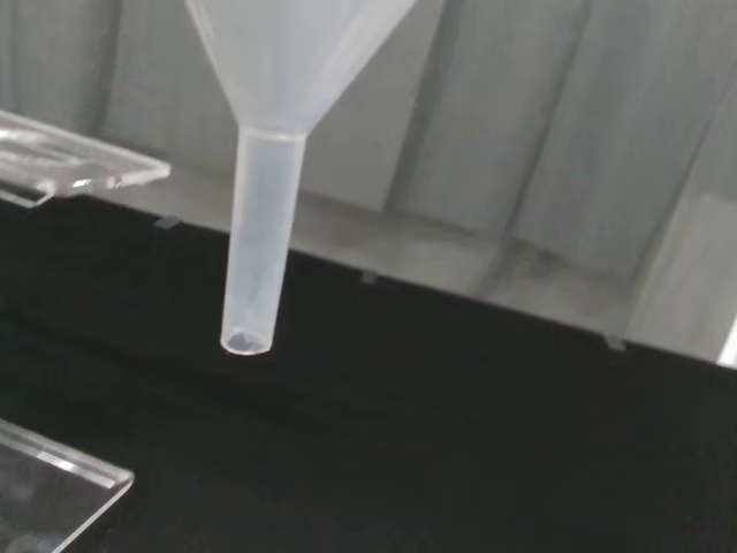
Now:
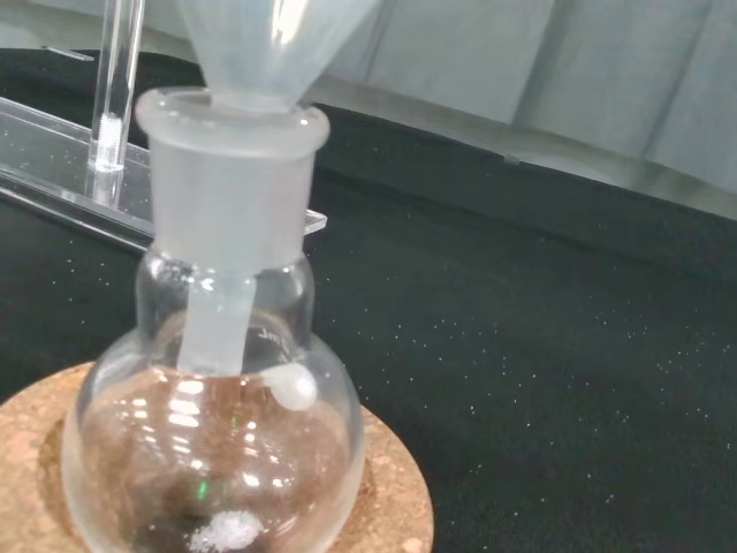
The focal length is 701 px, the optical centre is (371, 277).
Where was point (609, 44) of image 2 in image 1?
[467, 139]
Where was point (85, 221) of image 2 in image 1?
out of view
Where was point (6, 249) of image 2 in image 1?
out of view
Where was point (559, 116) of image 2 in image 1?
[427, 201]
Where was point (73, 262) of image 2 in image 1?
out of view
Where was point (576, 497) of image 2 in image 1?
out of view
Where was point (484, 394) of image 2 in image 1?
out of view
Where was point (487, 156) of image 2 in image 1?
[353, 264]
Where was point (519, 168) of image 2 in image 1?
[382, 279]
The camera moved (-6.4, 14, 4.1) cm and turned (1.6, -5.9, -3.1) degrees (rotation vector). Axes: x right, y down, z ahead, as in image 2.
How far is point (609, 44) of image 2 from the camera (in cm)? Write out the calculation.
Match in image 1: (467, 139)
Lens distortion: small
Corrected for the turn = (467, 139) rotated by (-1.6, 5.9, 3.1) degrees = (548, 164)
Shift in y = 164 - 44 = 120 px
Pixels from centre = 164 - 277 = -113 px
Depth = (focal length * move down - pixels from centre * move ahead) / shift = (701 * 14 - (-113) * 4.1) / 120 = (9814 - (-463.3)) / 120 = 10277.3 / 120 = 85.6 cm
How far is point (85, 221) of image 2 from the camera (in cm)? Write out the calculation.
Match in image 1: out of view, so can't triangulate
Estimated depth ≈ 29.4 cm
